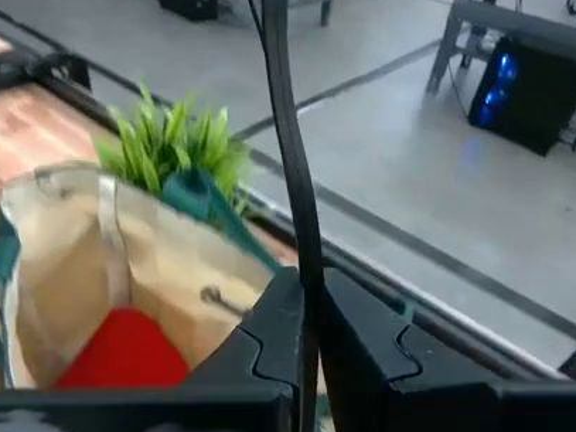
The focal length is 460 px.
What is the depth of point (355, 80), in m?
2.844
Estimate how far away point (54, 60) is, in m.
0.617
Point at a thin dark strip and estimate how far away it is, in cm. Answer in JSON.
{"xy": [327, 196], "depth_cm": 191.2}
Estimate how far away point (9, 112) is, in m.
0.556
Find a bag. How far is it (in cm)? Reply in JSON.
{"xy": [95, 251], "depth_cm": 27.9}
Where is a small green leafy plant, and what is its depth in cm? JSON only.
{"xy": [170, 143], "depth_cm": 28.6}
